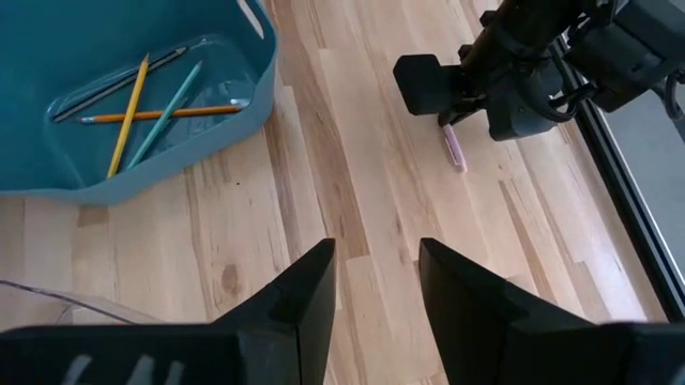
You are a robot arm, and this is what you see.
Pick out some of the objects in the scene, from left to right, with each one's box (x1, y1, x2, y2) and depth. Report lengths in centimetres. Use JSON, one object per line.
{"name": "blue plastic bin", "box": [0, 0, 277, 204], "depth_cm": 36.4}
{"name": "black pencil", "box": [52, 47, 187, 123], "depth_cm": 41.3}
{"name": "orange pencil", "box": [77, 99, 248, 124], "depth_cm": 42.6}
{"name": "yellow pencil", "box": [107, 55, 149, 179], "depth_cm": 39.7}
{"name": "teal pencil", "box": [126, 61, 202, 170], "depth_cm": 41.3}

